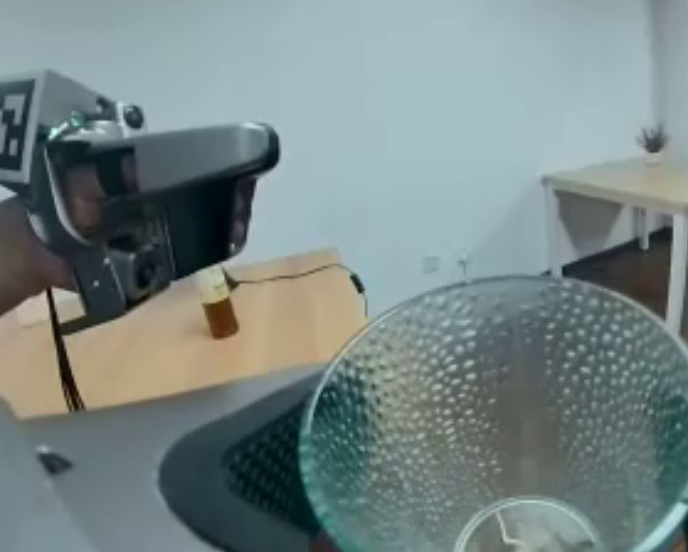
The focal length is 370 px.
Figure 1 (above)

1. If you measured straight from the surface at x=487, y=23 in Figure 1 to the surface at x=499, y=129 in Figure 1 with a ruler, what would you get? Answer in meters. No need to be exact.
0.6 m
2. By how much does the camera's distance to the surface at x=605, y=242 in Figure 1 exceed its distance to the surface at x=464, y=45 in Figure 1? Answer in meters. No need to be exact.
0.5 m
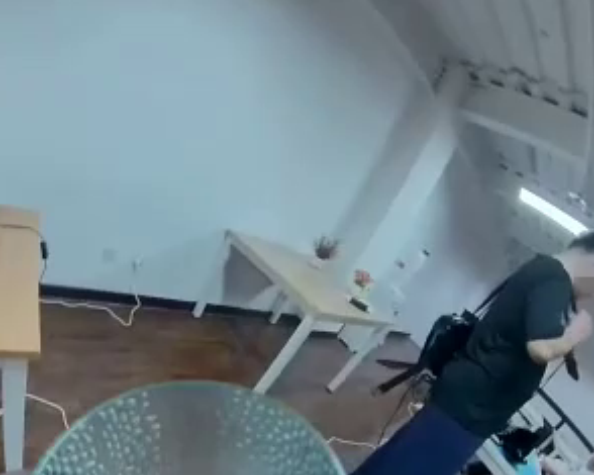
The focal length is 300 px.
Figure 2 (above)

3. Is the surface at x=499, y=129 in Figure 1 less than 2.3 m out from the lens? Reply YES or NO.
YES
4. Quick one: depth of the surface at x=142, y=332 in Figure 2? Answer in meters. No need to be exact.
1.6 m
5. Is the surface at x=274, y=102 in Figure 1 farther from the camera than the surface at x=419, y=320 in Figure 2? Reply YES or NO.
NO
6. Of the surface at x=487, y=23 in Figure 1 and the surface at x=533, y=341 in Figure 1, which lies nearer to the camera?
the surface at x=533, y=341 in Figure 1
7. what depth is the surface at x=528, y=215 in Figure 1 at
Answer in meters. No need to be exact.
2.0 m
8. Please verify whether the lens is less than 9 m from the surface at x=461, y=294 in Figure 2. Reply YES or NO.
YES
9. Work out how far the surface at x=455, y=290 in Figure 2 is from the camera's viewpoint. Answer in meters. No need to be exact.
5.3 m
